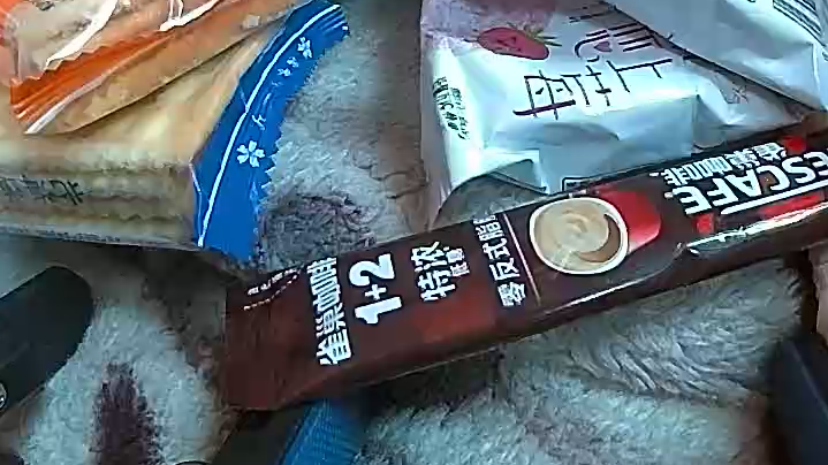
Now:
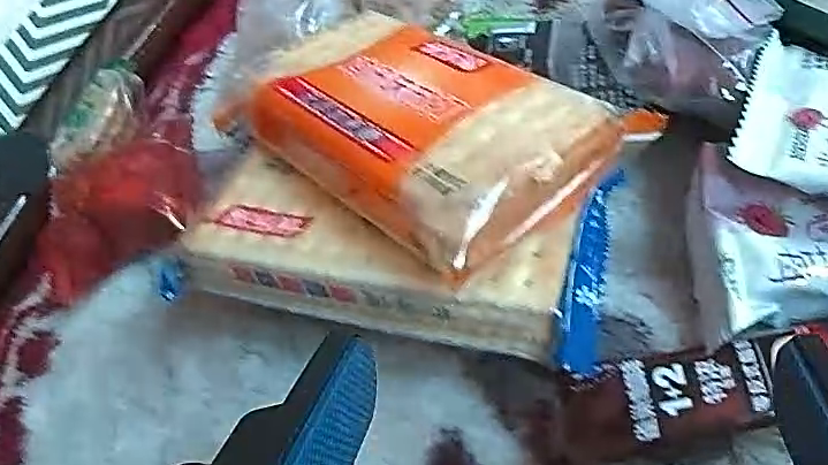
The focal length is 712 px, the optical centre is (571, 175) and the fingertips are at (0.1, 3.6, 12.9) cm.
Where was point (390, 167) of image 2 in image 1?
[5, 0]
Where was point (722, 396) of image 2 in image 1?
[448, 289]
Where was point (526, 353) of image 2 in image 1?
[175, 241]
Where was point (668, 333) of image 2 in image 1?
[387, 214]
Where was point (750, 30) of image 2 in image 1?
out of view
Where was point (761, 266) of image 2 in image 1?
[502, 96]
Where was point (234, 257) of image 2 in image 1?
out of view
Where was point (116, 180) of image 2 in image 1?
out of view
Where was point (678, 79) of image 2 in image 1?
out of view
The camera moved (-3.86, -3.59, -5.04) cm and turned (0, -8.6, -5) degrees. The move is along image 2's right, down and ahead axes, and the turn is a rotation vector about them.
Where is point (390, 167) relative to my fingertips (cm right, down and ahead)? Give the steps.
In image 1: (5, 0)
Lens distortion: too large to triangulate
Depth by eye ≈ 15.6 cm
Right of the camera = (x - centre x) × depth / focal length = (390 - 571) × 15.6 / 712 = -4.0 cm
Down from the camera = (y - centre y) × depth / focal length = (167 - 175) × 15.6 / 712 = -0.2 cm
From the fingertips = (right, down, depth) - fingertips = (-4.0, -0.2, 15.6) - (0.1, 3.6, 12.9) = (-4.1, -3.8, 2.7) cm
Is that point where the fingertips would close? no
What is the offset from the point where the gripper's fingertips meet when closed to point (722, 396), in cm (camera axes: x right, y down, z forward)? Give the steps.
In image 1: (448, 289)
Lens distortion: small
Corrected for the turn = (448, 289) rotated by (0, 8.6, 5) degrees = (547, 281)
Disparity in x = 547 - 722 = -175 px
Pixels from centre = 547 - 571 = -24 px
Depth = (focal length × move right - pixels from centre × move ahead) / disparity = (712 × (-3.86) - (-24) × (-5.04)) / (-175) = (-2748.32 - 120.96) / (-175) = -2869.28 / (-175) = 16.4 cm
Right of the camera ≈ 3.7 cm
Down from the camera ≈ 5.4 cm
From the fingertips = (right, down, depth) - fingertips = (3.7, 5.4, 16.4) - (0.1, 3.6, 12.9) = (3.6, 1.8, 3.5) cm
Is that point where the fingertips would close? no
